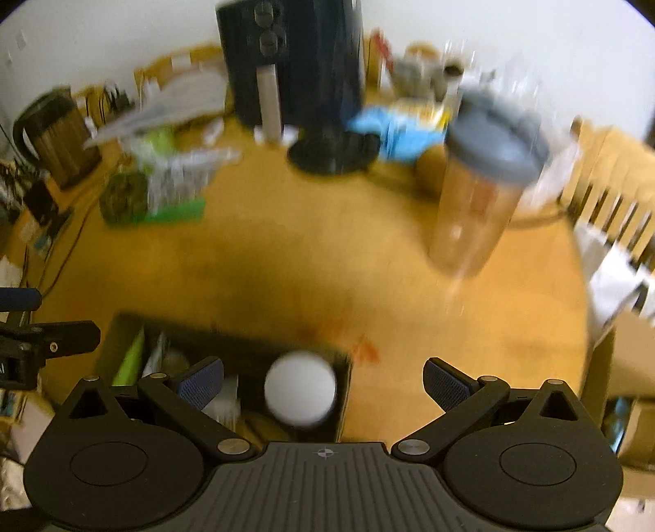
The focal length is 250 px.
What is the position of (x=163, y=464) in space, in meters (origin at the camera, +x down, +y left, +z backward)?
(0.044, 0.039, -0.040)

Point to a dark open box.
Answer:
(229,333)

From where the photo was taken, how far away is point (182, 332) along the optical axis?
21.2cm

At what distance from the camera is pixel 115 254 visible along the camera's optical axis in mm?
257

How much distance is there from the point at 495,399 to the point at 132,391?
5.25 inches

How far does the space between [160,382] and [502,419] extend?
0.435 feet

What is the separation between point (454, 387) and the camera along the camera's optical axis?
0.302ft

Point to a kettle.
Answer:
[57,135]

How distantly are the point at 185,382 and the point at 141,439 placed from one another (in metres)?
0.040

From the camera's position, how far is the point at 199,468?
0.043 metres

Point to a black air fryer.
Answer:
(290, 61)

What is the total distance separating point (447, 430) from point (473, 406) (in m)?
0.017

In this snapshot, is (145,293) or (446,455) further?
(145,293)

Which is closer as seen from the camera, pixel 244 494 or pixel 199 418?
pixel 244 494

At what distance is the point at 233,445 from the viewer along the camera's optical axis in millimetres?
53

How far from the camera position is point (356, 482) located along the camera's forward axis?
0.043 meters

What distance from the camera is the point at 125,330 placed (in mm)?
206

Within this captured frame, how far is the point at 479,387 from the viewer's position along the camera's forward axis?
8.2cm

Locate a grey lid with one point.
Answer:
(493,147)

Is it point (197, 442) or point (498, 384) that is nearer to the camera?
point (197, 442)

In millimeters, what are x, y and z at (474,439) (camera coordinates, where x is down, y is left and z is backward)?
(43, -41, -51)
